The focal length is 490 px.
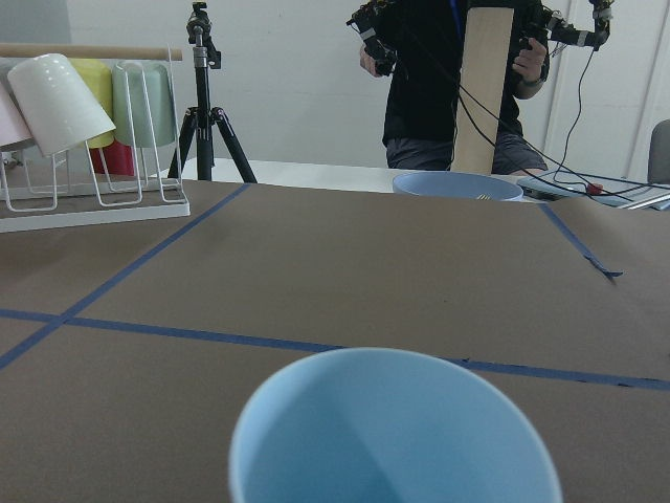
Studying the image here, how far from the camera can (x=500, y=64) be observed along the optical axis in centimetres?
113.3

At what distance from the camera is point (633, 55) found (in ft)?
7.336

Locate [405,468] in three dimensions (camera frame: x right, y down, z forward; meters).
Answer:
(0.025, 0.076, 0.173)

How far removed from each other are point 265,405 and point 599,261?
0.406 meters

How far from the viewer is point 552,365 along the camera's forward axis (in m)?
0.294

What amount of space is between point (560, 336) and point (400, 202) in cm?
32.8

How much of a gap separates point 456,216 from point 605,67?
7.189 feet

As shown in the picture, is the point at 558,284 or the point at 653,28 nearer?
the point at 558,284

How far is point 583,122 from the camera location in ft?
7.770

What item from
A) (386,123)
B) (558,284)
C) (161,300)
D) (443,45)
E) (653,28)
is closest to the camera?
(161,300)

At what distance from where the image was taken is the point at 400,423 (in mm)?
173

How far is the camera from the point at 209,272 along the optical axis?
0.404m

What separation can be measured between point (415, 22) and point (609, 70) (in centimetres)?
135.6

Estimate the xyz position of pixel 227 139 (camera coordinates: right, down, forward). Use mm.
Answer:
(-193, -205, 871)

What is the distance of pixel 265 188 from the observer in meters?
0.676

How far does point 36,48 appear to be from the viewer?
49.1 cm

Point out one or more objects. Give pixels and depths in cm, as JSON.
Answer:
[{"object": "cup", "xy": [393, 429], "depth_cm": 17.4}]

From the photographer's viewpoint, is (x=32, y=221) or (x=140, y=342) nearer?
(x=140, y=342)
